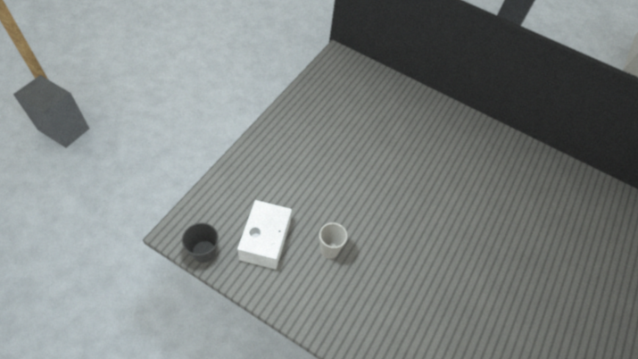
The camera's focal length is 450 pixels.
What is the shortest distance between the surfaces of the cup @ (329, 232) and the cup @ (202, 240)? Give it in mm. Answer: 247
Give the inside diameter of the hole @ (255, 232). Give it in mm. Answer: 30
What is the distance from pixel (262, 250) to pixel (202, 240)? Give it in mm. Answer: 178
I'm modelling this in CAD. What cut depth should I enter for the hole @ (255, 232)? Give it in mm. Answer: 37
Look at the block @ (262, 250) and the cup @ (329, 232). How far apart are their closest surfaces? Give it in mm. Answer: 89
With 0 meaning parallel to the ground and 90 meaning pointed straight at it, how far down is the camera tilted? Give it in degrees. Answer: 56
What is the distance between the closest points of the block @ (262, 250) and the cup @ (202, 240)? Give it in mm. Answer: 51
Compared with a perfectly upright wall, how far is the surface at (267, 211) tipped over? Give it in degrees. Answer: 90
